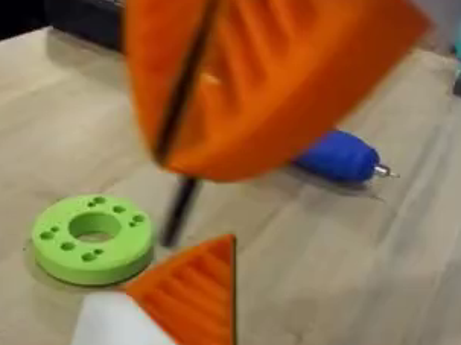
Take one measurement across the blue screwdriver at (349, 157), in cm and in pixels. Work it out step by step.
Actual span ~ 4.4 cm
Opposite edges: (341, 182), (357, 137)
Span in the image = sqrt((357 - 341)**2 + (182 - 137)**2) = 48 px
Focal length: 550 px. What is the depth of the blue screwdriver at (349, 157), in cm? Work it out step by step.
Distance = focal length * actual span / span in the image = 550 * 4.4 / 48 = 50.4 cm
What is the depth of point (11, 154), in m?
0.508
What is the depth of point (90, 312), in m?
0.143
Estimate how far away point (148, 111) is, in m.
0.120
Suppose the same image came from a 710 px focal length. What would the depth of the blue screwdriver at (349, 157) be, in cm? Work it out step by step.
Distance = focal length * actual span / span in the image = 710 * 4.4 / 48 = 65.1 cm
